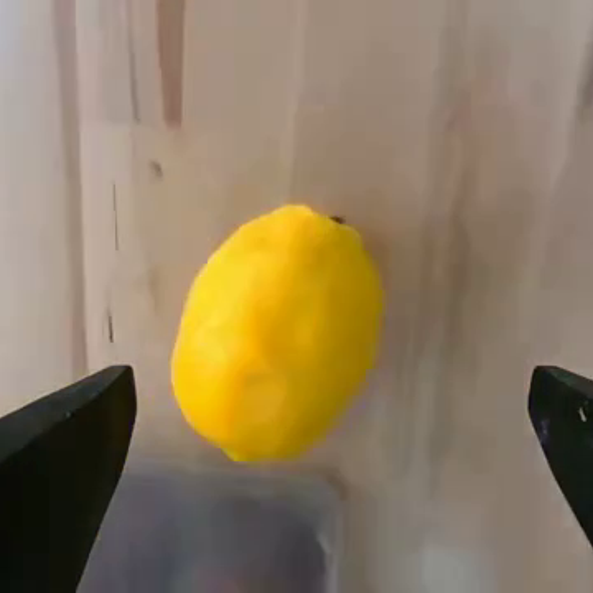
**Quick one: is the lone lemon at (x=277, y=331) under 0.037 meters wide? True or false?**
False

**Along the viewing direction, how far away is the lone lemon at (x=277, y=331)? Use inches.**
5.7

